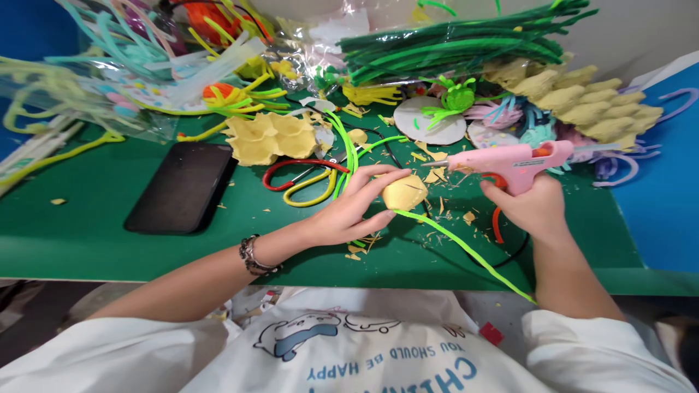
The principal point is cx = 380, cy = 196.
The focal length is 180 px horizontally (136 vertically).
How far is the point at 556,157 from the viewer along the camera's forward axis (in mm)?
160

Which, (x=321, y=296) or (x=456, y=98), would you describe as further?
(x=456, y=98)

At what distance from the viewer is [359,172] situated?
0.170 metres

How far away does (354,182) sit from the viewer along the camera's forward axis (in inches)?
6.72

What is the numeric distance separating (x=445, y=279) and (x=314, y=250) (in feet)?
0.592

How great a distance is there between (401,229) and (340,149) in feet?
0.637

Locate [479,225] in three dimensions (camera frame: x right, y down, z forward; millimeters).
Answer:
(153, 60, 275)

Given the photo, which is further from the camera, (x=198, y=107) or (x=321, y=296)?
(x=198, y=107)

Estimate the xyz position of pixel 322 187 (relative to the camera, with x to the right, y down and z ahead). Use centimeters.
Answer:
(-8.7, -1.7, 26.8)

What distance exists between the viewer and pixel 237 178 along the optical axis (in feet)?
0.847

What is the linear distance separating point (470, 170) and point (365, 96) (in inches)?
10.37

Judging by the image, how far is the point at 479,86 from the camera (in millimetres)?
338

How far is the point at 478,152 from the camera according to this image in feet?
0.549

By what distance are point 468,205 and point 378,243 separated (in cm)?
16.4

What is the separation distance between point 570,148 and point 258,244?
0.311 meters

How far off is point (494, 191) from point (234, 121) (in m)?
0.370

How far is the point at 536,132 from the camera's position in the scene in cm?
30.6

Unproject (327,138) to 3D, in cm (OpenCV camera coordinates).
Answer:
(-8.7, -12.4, 29.3)

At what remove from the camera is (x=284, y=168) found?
0.881 feet

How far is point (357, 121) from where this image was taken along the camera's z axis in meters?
0.324
